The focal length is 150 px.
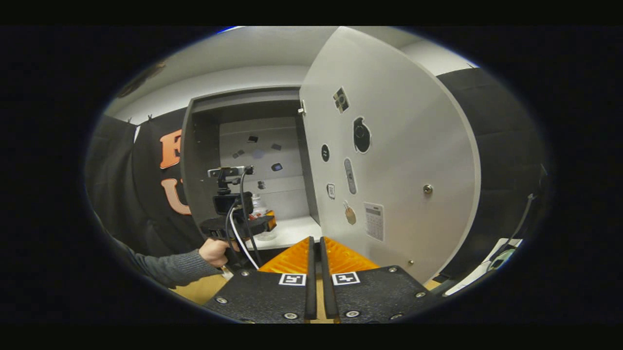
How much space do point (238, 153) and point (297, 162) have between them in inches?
12.25

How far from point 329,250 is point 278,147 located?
2.244 ft

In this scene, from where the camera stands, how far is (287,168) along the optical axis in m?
0.748

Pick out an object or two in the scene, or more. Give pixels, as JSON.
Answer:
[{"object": "door", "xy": [398, 160]}]

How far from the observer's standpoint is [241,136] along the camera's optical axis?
626 mm

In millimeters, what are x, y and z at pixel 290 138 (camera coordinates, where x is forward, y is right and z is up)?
(722, -111, 281)

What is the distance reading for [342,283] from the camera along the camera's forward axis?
0.061 m

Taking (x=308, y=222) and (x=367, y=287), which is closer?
(x=367, y=287)

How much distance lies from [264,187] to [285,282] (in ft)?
2.290

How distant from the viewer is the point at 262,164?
696 mm

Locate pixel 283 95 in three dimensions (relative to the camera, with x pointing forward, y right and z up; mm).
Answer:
(400, -97, 358)

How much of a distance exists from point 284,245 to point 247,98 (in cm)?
58.8

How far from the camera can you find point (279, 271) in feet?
0.267

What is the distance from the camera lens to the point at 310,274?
7.8 cm

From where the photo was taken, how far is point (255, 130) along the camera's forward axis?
647 millimetres

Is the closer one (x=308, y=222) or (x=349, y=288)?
(x=349, y=288)

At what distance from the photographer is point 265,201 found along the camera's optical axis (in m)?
0.734

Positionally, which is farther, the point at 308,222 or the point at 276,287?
the point at 308,222
